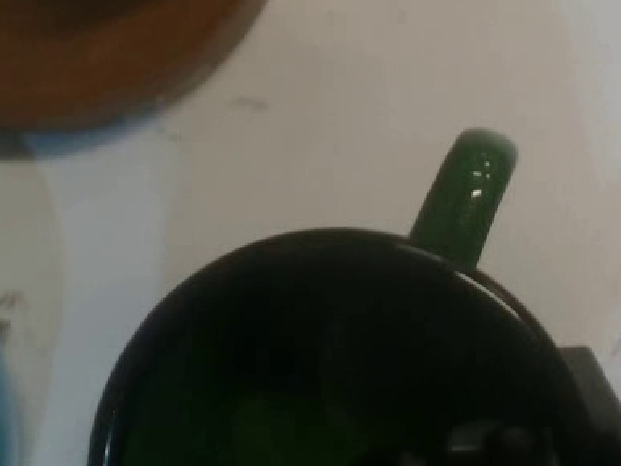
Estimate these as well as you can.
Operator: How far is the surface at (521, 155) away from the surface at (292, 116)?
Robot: The distance is about 65mm.
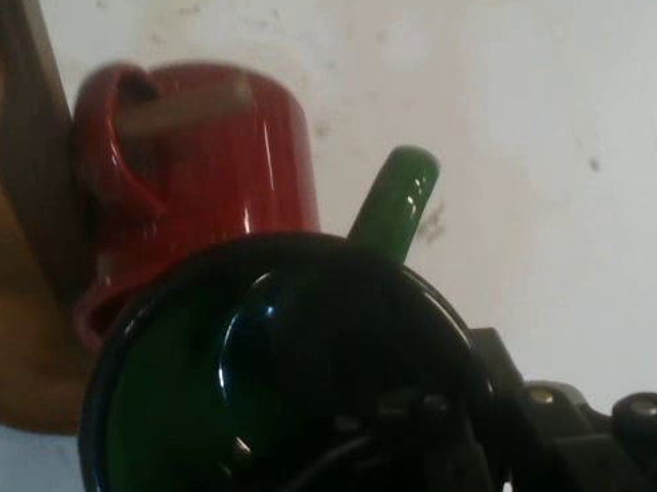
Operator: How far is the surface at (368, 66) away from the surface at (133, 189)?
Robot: The distance is about 224mm.
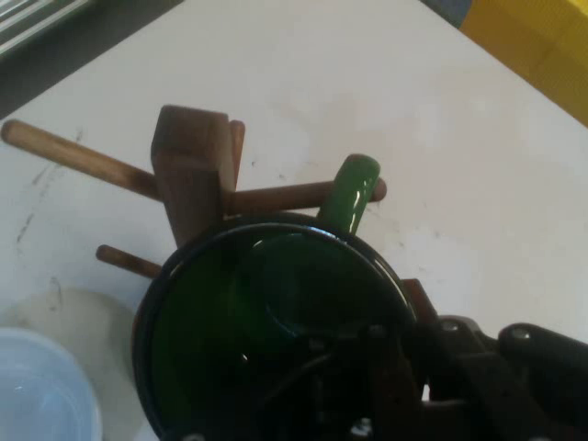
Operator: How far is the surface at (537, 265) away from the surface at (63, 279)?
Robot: The distance is about 403mm.
